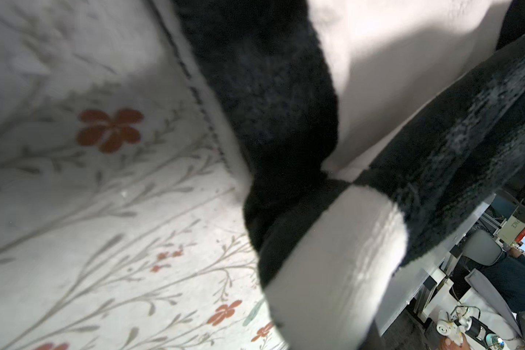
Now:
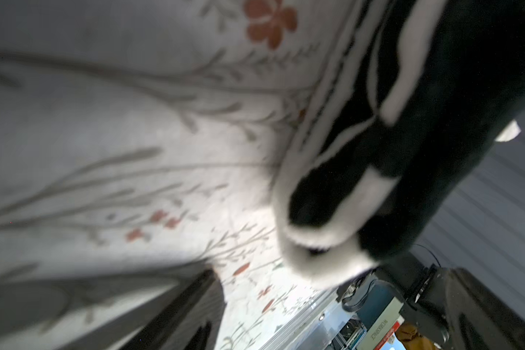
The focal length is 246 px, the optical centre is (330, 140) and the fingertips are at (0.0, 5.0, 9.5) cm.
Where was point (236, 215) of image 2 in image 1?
[230, 226]
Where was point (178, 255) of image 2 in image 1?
[204, 261]
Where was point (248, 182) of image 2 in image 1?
[218, 209]
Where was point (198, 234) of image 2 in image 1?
[207, 248]
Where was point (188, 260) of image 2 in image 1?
[215, 260]
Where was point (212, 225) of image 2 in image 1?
[214, 239]
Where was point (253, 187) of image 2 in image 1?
[227, 209]
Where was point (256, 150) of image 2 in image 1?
[202, 192]
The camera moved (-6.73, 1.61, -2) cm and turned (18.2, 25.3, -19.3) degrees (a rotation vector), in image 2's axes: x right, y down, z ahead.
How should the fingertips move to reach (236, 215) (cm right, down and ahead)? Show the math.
Same point in image 1: (230, 226)
Lens distortion: small
With the camera's turn undone = (230, 226) rotated by (-18.2, -25.3, 19.3) degrees = (-49, 302)
Shift in x = -49 - 236 = -285 px
Pixels from centre = -49 - 330 = -379 px
Depth = (focal length × move right - pixels from centre × move ahead) / shift = (246 × (-6.73) - (-379) × (-2)) / (-285) = (-1655.58 - 758) / (-285) = -2413.58 / (-285) = 8.5 cm
Right of the camera ≈ -3.3 cm
Down from the camera ≈ 2.4 cm
Offset = (right, down, depth) - fingertips = (-3.3, 2.4, 8.5) - (0.0, 5.0, 9.5) = (-3.3, -2.6, -1.0) cm
If I closed now, would that point be between the fingertips? no
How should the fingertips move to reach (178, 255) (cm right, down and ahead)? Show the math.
Same point in image 1: (204, 261)
Lens distortion: small
With the camera's turn undone = (204, 261) rotated by (-18.2, -25.3, 19.3) degrees = (-181, 375)
Shift in x = -181 - 178 = -359 px
Pixels from centre = -181 - 330 = -511 px
Depth = (focal length × move right - pixels from centre × move ahead) / shift = (246 × (-6.73) - (-511) × (-2)) / (-359) = (-1655.58 - 1022) / (-359) = -2677.58 / (-359) = 7.5 cm
Right of the camera ≈ -4.6 cm
Down from the camera ≈ 3.3 cm
Offset = (right, down, depth) - fingertips = (-4.6, 3.3, 7.5) - (0.0, 5.0, 9.5) = (-4.6, -1.7, -2.0) cm
If I closed now, would that point be between the fingertips? no
